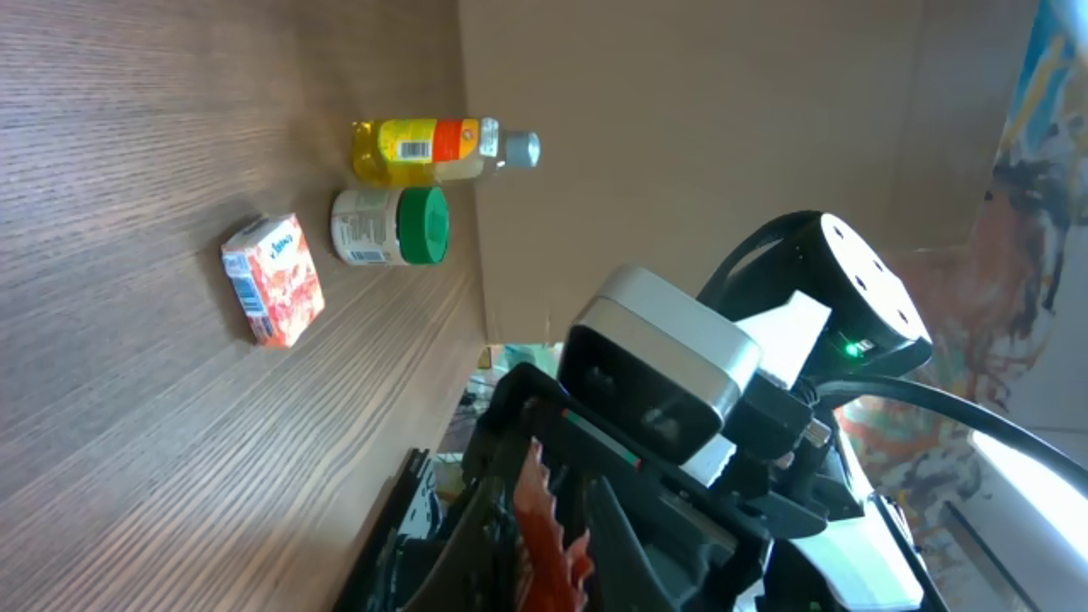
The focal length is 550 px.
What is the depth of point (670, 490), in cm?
16.4
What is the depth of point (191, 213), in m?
0.302
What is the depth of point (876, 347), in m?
0.190
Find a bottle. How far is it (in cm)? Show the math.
Location: (410, 152)
Opposite edges: (352, 154), (539, 150)
Apparent span = sqrt((539 - 352)^2 + (154 - 150)^2) = 187 px
Physical span ≈ 16.6 cm
Distance = focal length * physical span / apparent span = 550 * 16.6 / 187 = 48.8 cm
